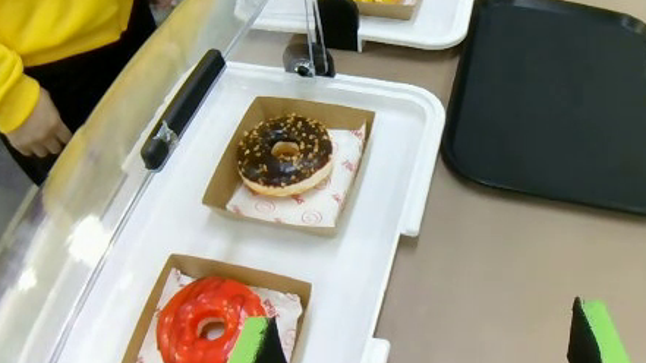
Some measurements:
### For the log: distance between the shallow brown cardboard holder located at (195, 267) and the black tray located at (563, 109)?
16.7 in

### I'm wondering whether the chocolate donut located at (286, 154) is less wide than 5 in. Yes or no?
yes

### Any idea how far the red-glazed donut located at (211, 300) is from the chocolate donut located at (286, 154)?
6.3 in

